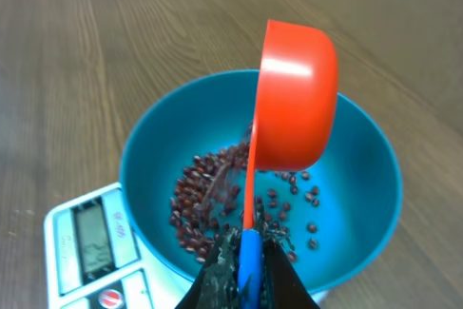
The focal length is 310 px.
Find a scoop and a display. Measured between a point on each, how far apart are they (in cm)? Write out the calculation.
Scoop: pixel (296, 96), depth ≈ 11.7 cm
Display: pixel (95, 253), depth ≈ 22.4 cm
Gap in the image plane ≈ 16.7 cm
Depth gap = 22.4 − 11.7 = 10.7 cm
Straight-line distance = √(gap in the image plane² + depth gap²) = √(16.7² + 10.7²) = 19.8 cm
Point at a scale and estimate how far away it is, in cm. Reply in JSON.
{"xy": [106, 274], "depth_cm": 21.4}
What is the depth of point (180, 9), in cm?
52.9
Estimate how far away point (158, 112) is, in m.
0.214
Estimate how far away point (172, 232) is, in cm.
19.9
